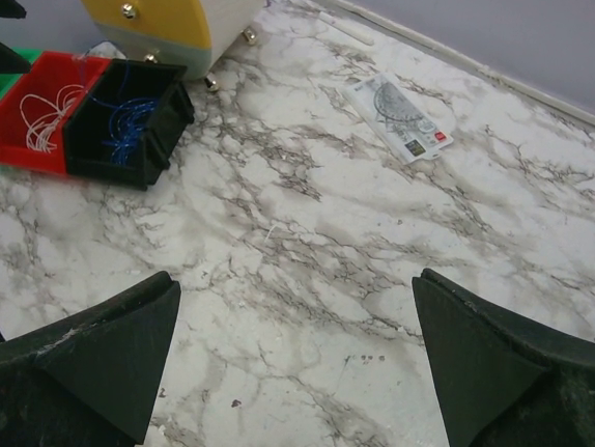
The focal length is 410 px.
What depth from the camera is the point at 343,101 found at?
617 millimetres

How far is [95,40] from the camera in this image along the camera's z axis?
795 millimetres

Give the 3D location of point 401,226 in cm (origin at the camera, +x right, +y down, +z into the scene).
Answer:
(12.8, 0.4, 49.4)

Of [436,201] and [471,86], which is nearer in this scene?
[436,201]

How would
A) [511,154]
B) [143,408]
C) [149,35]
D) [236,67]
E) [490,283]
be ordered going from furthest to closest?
[236,67]
[149,35]
[511,154]
[490,283]
[143,408]

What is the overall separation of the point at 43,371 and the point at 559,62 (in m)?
0.678

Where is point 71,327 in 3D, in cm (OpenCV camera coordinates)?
(-5.2, 2.4, 9.3)

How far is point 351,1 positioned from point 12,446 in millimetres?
830

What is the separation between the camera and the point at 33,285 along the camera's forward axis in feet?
1.662

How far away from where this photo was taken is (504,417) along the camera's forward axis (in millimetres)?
78

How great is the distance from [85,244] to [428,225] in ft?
1.431

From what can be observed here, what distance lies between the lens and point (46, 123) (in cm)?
63.3

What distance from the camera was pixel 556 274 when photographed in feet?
1.449

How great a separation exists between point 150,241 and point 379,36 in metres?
0.500

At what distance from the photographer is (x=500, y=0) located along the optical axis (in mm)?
554

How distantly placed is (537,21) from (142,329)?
2.082 feet

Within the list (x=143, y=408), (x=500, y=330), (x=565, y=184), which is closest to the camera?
(x=500, y=330)

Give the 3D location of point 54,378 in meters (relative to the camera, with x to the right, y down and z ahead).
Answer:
(-0.047, 0.030, 0.079)

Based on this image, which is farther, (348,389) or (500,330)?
(348,389)

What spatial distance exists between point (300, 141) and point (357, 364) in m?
0.316

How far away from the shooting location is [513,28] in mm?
566

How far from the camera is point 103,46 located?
75.4 centimetres

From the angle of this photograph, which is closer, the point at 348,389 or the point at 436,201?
the point at 348,389
